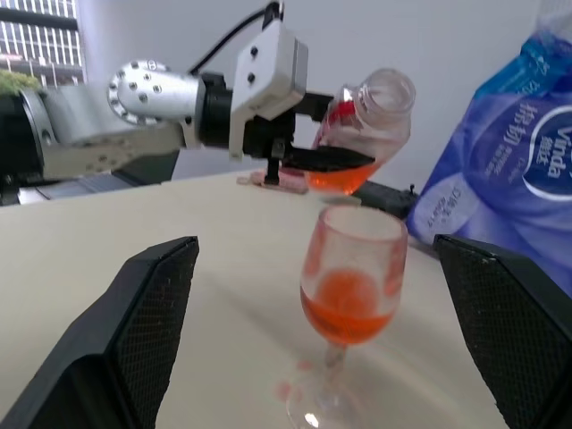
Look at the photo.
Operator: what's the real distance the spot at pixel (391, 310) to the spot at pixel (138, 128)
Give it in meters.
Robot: 0.210 meters
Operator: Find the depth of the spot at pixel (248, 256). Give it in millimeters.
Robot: 508 millimeters
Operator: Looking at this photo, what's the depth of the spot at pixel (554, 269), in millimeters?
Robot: 424 millimeters
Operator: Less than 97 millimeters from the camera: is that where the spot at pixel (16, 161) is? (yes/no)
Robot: No
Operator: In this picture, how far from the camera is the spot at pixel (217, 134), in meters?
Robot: 0.258 meters
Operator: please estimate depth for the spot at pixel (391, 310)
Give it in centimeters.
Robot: 22.9 centimeters
